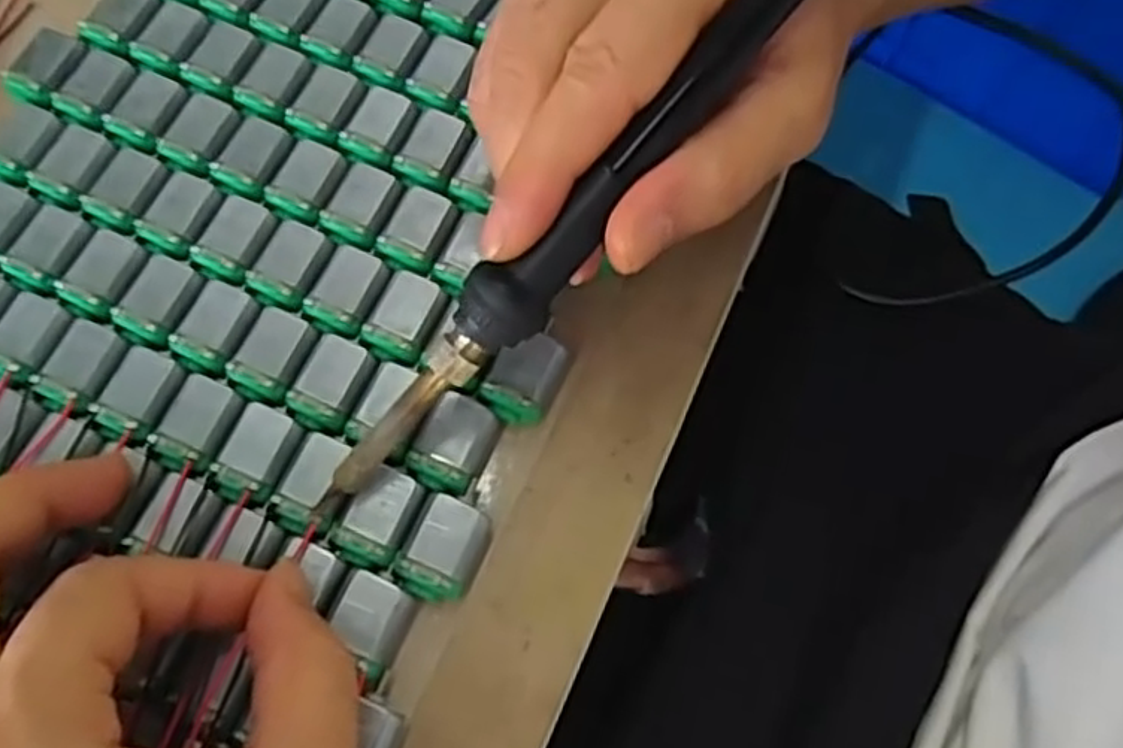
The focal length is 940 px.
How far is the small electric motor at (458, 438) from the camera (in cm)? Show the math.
Edges: (478, 402), (424, 485)
Real size ≈ 2.9 cm
Size in the image = √((478 - 424)² + (485 - 402)²) = 99 px
Depth = focal length × real size / size in the image = 940 × 2.9 / 99 = 27.5 cm
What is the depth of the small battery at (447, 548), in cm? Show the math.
Edges: (471, 504), (417, 598)
Real size ≈ 3.0 cm
Size in the image = √((471 - 417)² + (598 - 504)²) = 108 px
Depth = focal length × real size / size in the image = 940 × 3.0 / 108 = 26.1 cm
